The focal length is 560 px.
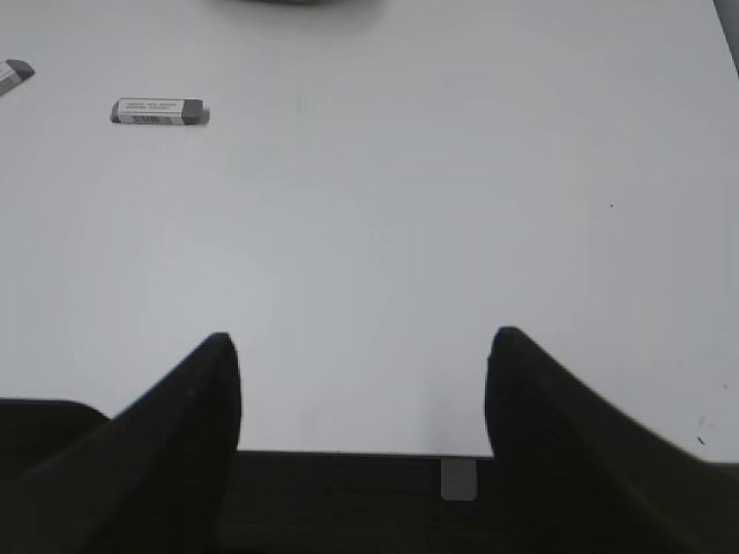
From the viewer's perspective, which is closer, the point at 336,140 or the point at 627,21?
the point at 336,140

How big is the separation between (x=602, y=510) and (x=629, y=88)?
0.404 m

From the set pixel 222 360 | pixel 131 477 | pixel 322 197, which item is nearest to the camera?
pixel 131 477

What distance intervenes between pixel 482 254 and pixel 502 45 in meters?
0.177

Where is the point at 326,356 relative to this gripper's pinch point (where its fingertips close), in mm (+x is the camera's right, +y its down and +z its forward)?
(-25, 32, 203)

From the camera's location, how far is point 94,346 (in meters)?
0.326

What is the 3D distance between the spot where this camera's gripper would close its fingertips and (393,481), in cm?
20.1

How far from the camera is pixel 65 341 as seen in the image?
0.328 meters

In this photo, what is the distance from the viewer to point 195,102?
0.393 metres

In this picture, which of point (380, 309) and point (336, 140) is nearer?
point (380, 309)

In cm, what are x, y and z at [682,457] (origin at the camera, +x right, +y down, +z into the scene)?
(4.1, 2.6, 7.5)

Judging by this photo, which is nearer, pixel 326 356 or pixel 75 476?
pixel 75 476

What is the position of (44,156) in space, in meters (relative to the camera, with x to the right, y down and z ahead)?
(-0.219, -0.066, 0.383)

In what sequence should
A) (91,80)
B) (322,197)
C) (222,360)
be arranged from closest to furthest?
(222,360)
(322,197)
(91,80)

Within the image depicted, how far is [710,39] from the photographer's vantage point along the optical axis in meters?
0.431

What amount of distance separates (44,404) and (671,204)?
1.289 feet

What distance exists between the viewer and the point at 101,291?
13.42 inches

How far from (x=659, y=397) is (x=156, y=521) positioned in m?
0.307

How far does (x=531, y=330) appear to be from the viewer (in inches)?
13.01

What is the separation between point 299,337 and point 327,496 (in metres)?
0.086

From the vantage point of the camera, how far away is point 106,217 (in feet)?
1.190

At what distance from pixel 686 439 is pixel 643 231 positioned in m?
0.126

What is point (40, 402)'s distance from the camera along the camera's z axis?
31.3 cm

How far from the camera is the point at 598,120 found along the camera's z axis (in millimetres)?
397

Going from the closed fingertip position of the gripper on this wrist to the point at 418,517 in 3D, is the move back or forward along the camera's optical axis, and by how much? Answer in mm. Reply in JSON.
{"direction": "forward", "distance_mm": 171}

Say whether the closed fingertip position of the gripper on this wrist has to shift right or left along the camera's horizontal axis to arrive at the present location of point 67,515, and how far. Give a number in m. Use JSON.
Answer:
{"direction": "left", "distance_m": 0.031}

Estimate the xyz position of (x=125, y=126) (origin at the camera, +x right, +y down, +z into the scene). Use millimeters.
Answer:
(-170, -89, 394)
